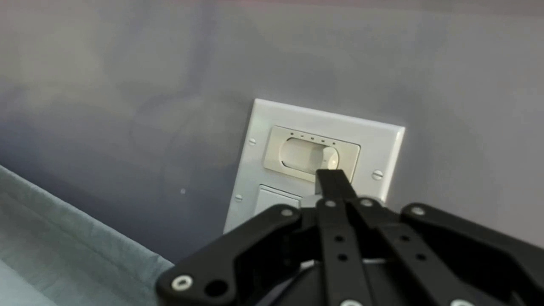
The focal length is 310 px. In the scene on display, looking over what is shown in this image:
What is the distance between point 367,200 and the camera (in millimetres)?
128

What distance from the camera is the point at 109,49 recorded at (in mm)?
308

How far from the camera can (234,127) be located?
9.92 inches

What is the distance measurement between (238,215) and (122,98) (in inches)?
6.48

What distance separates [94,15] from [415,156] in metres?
0.330

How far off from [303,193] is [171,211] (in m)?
0.124

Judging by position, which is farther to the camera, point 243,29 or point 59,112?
point 59,112

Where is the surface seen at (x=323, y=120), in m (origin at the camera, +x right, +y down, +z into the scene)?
(0.035, -0.024, 0.219)

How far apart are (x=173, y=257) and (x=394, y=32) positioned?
0.247 metres

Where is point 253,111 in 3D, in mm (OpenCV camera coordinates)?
(-16, -34, 243)

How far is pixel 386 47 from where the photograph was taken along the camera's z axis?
0.209 metres

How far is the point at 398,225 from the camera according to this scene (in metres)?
0.104

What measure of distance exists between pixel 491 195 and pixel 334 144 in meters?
0.097

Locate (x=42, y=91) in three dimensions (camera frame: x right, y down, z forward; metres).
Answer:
(-0.252, -0.069, 0.340)

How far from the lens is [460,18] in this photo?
0.193 m

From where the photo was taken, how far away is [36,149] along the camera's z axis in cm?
33.8

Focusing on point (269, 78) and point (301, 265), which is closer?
point (301, 265)

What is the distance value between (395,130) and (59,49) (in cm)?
35.0

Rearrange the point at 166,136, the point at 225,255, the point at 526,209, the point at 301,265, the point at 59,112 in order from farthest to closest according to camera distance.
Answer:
the point at 59,112
the point at 166,136
the point at 526,209
the point at 301,265
the point at 225,255

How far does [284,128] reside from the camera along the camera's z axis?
0.229 metres

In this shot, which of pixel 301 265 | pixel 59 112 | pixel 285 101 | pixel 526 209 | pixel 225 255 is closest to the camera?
pixel 225 255

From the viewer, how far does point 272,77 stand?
0.791ft

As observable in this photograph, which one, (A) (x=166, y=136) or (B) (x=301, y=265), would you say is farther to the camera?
(A) (x=166, y=136)
